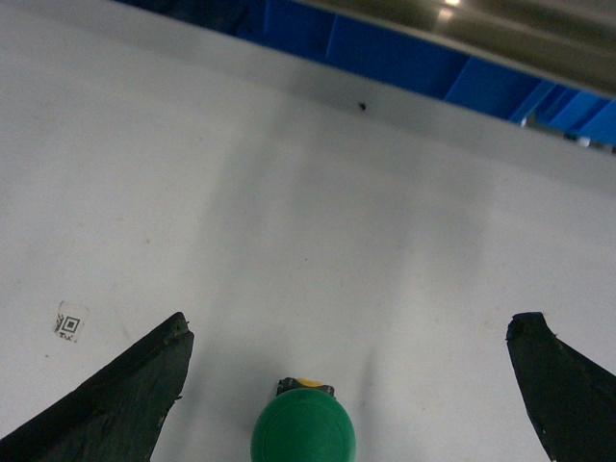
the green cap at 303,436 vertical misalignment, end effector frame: down 0.061 meters
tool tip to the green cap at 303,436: 0.063 meters
